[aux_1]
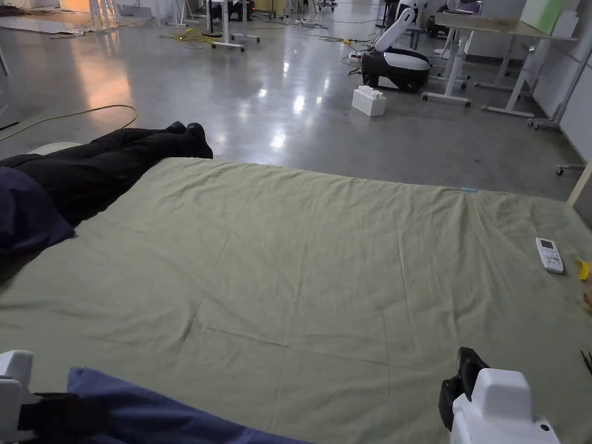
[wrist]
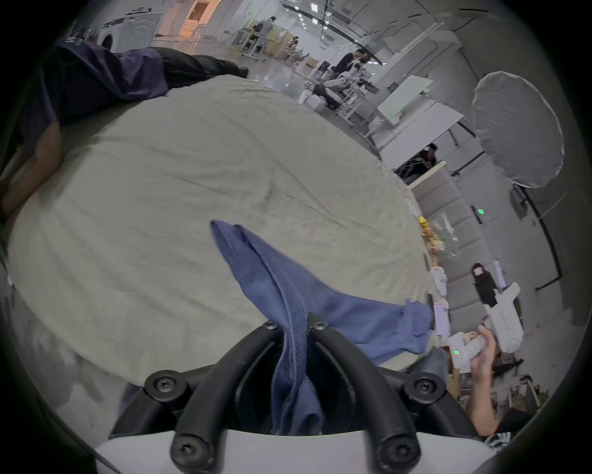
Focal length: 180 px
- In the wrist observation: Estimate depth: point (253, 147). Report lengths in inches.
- About 15.9 inches from the camera.
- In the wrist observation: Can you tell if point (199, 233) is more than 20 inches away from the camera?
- no
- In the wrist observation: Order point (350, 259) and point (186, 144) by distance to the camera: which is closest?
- Looks like point (186, 144).
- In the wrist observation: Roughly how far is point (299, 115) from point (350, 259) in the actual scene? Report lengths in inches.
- Looks like 27.3 inches.
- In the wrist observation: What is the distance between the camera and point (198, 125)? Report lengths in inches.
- Estimated at 13.3 inches.
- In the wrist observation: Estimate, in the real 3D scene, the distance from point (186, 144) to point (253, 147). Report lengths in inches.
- About 6.7 inches.
